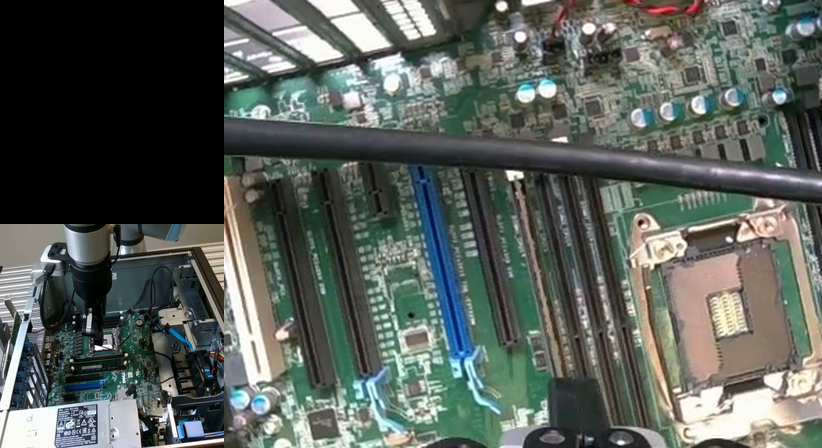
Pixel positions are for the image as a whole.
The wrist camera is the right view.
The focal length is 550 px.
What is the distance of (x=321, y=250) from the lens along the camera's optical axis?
0.239 metres

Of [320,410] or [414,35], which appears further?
[320,410]

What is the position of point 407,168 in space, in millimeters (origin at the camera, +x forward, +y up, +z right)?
(238, 24, -50)

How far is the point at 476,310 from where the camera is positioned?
24.1 cm

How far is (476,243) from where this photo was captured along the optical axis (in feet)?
0.783

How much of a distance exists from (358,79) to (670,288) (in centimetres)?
16.4

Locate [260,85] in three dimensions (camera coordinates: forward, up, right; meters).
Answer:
(0.236, 0.061, -0.115)

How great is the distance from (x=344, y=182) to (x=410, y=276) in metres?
0.050

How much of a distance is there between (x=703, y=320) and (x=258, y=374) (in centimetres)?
18.8

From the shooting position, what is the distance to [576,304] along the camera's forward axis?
0.237m

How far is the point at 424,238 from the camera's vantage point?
24.0cm

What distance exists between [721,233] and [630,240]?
0.133 feet

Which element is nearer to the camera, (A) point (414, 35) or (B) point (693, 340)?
(A) point (414, 35)

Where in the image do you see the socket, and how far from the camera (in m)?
(729,324), 0.241 m

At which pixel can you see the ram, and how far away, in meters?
(534, 268), 0.239 meters

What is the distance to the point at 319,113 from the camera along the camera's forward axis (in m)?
0.237

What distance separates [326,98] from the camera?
0.775 feet

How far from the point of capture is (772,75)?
0.236 metres
